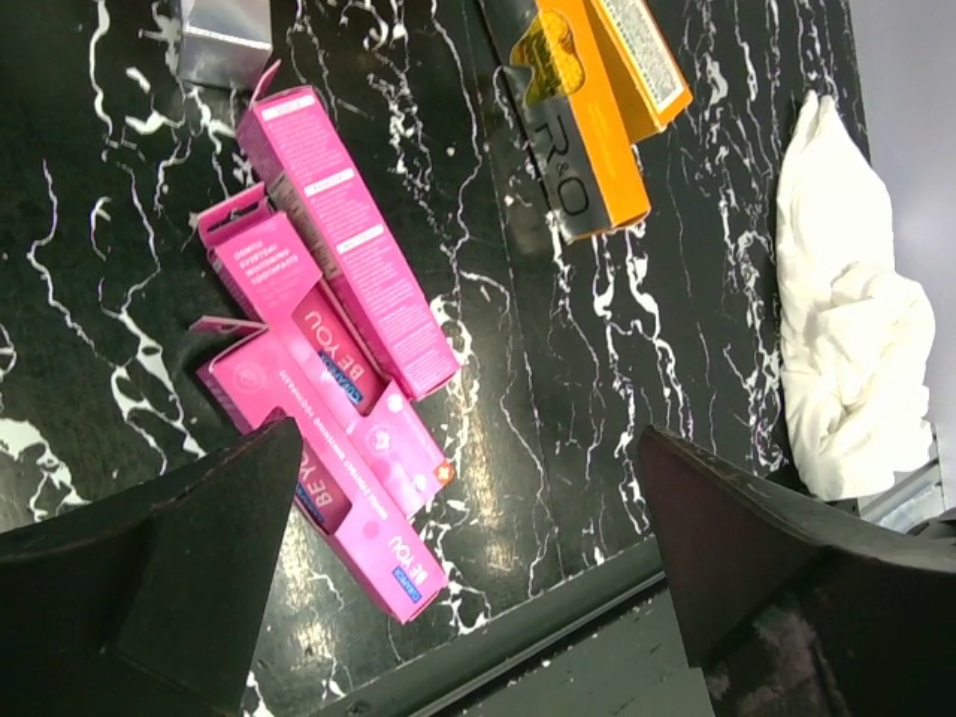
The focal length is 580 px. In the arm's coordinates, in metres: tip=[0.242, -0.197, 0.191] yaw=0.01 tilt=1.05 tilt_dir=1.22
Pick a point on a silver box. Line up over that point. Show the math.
Silver box: at (227, 33)
Spot straight below the gripper: (312, 425)
Gap right in the image ≈ -0.047 m
Gap up in the image ≈ 0.167 m
Image right, in the arm's axes = (cos(yaw), sin(yaw)) = (cos(0.01), sin(0.01)) = (1.000, 0.010)
Image up, in the arm's axes = (-sin(yaw), cos(yaw)) = (-0.010, 1.000)
Move = gap right · image right + gap up · image up = -0.047 · (1.000, 0.010) + 0.167 · (-0.010, 1.000) = (-0.049, 0.167) m
Target = tip + move = (0.242, -0.197) + (-0.049, 0.167) = (0.193, -0.030) m
Distance to move = √((-0.049)² + 0.167²) = 0.174 m
Lined up before the move (within 0.02 m)? 0.174 ≥ 0.02, so no
